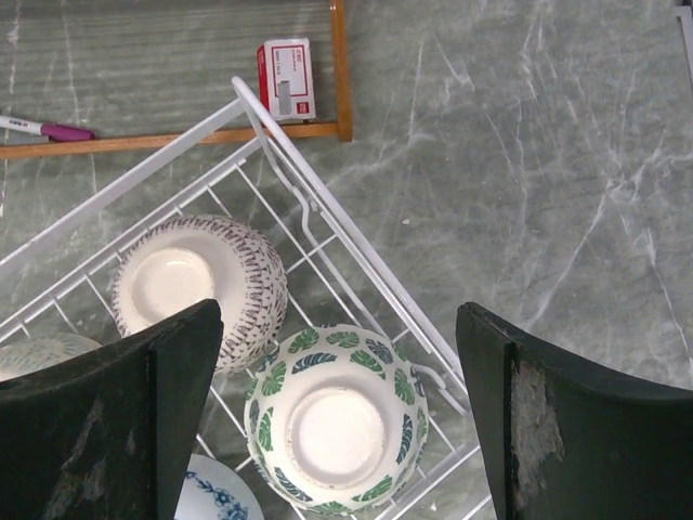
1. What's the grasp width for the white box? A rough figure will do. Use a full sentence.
Measured across, the white box comes to 0.04 meters.
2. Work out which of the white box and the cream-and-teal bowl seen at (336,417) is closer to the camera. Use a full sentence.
In the comparison between the white box and the cream-and-teal bowl seen at (336,417), the closer to the camera is the cream-and-teal bowl.
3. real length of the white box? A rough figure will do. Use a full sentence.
Judging from the image, the white box is about 0.07 meters long.
